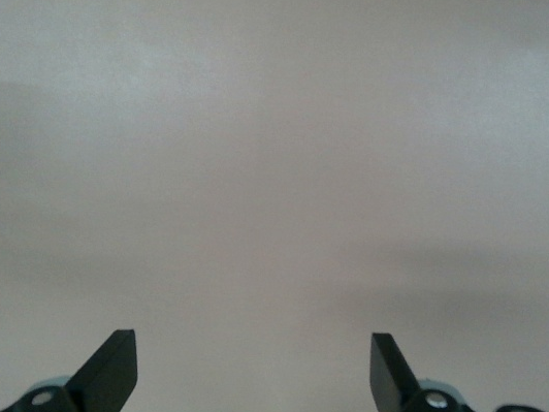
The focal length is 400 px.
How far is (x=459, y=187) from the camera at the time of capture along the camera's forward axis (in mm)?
562

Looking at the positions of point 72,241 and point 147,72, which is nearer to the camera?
point 147,72

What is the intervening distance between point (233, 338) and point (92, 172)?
0.320 metres

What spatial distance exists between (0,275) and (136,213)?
232 millimetres

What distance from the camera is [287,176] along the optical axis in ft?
1.864

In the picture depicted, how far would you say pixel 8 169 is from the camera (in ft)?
1.908

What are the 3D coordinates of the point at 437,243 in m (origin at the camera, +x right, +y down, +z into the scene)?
(0.237, 0.054, 0.575)

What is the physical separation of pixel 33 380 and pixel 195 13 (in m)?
0.602

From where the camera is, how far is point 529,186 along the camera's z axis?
558 mm

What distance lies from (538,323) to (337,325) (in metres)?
0.300

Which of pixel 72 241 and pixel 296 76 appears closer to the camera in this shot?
pixel 296 76

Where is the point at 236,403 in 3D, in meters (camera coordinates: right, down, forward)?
(-0.058, 0.305, 0.624)

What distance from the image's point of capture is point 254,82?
0.550m

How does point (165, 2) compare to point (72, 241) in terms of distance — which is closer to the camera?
point (165, 2)

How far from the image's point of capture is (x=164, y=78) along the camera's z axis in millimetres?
554

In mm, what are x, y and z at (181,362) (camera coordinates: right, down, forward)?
(-142, 240, 617)

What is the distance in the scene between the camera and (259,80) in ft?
1.802

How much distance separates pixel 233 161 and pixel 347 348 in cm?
32.7

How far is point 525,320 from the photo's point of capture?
0.588m

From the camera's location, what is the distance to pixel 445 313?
0.590 m

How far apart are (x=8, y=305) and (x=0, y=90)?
12.49 inches
